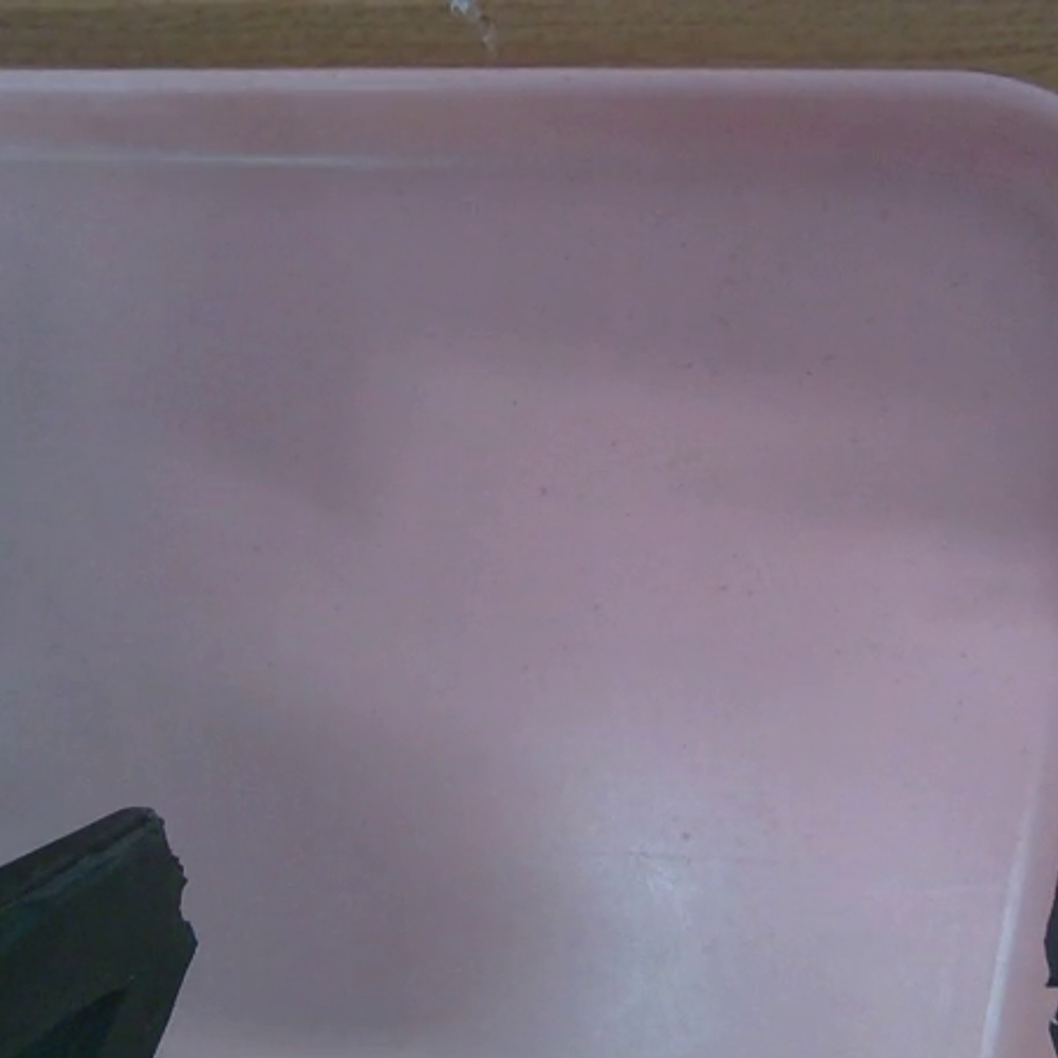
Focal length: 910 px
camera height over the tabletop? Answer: 12.8 cm
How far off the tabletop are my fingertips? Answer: 4.4 cm
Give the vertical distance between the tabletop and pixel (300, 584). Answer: 0.0 cm
